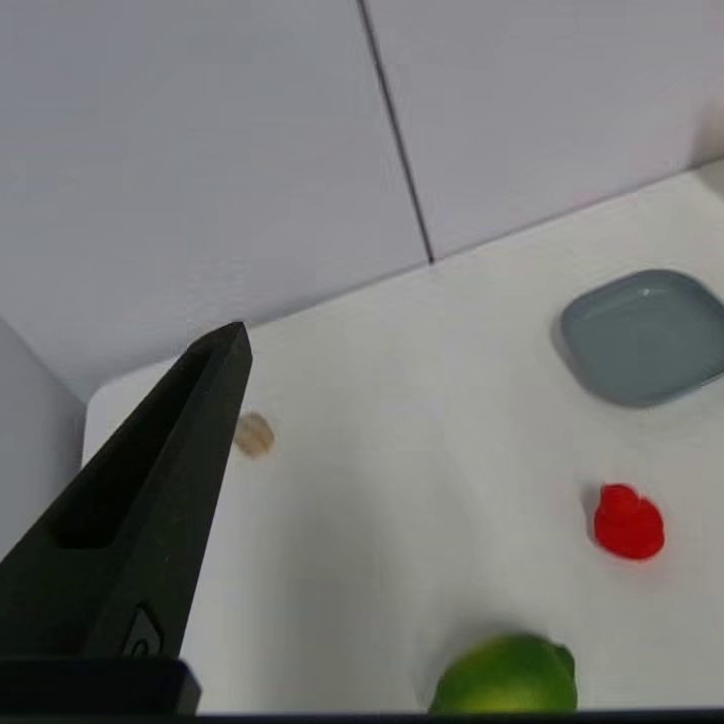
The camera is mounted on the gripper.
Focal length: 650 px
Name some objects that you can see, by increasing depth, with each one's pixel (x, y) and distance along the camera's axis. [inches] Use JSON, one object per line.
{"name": "red plastic object", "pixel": [626, 524], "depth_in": 16.7}
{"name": "small wooden piece", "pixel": [253, 436], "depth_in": 21.8}

